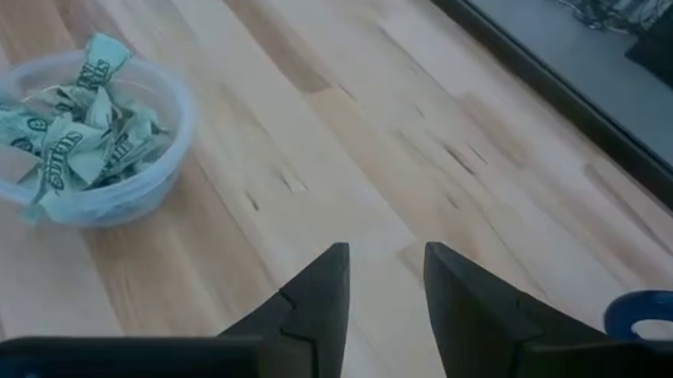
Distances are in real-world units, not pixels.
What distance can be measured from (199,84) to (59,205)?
16.0 cm

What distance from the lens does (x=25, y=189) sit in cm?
18.1

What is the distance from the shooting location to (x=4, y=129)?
0.198m

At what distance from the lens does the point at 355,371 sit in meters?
0.215

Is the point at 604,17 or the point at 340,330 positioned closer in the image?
the point at 340,330

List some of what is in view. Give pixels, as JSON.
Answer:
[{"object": "small clear cup", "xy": [73, 138]}]

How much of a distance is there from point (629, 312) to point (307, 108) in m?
0.252

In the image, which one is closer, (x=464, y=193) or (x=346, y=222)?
(x=346, y=222)

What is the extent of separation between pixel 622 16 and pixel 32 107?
10.374 feet

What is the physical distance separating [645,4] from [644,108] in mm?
782

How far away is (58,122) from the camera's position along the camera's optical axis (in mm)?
193

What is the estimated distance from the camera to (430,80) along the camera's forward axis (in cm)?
37.2

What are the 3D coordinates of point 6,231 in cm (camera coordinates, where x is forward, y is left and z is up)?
(22.3, 18.0, -2.3)

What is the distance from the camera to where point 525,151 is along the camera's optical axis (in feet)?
1.121

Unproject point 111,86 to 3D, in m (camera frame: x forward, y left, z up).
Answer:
(0.234, 0.130, 0.059)

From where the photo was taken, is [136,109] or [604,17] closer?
[136,109]

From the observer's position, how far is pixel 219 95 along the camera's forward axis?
31.0cm

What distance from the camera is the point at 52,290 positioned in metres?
0.210
